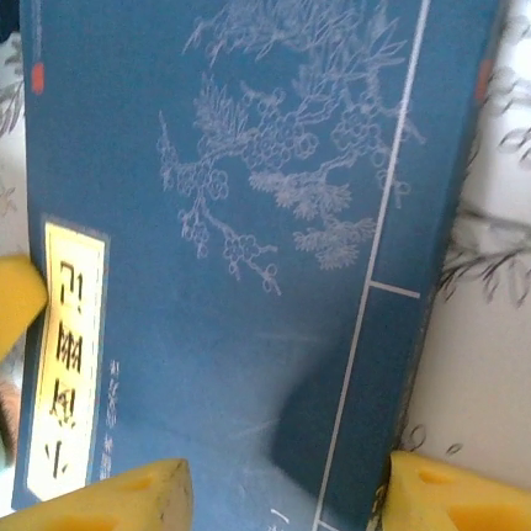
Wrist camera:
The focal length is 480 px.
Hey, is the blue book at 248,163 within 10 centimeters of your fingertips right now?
Yes

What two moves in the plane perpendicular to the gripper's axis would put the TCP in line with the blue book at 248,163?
0.6 centimeters left / 5.5 centimeters up

